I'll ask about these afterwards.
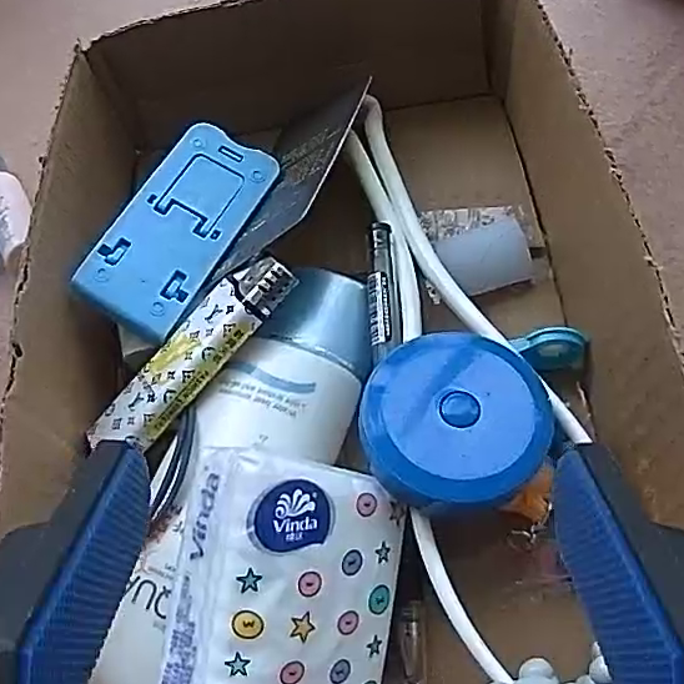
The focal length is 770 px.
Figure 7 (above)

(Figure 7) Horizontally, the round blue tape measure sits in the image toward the right.
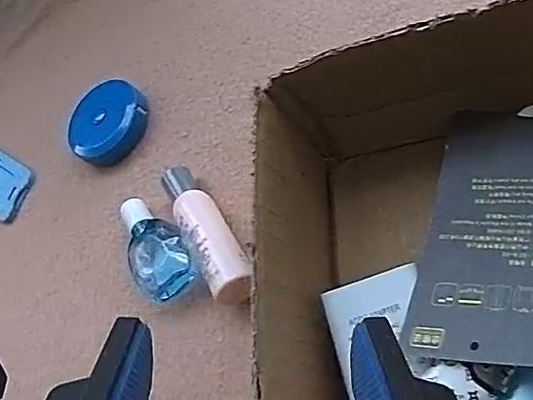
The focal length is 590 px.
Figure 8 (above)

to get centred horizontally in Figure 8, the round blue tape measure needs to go right.
